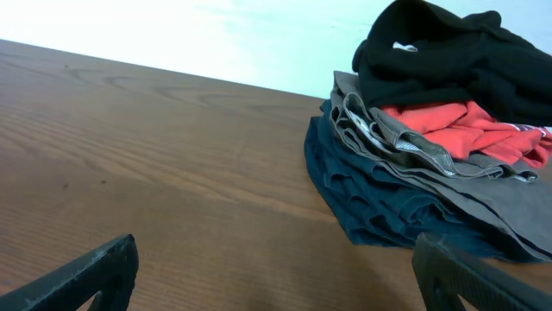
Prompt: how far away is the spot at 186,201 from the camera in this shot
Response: 0.317 metres

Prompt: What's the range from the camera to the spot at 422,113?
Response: 0.288 metres

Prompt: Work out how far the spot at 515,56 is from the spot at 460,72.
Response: 0.051 metres

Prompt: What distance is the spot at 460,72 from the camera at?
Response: 0.281 metres

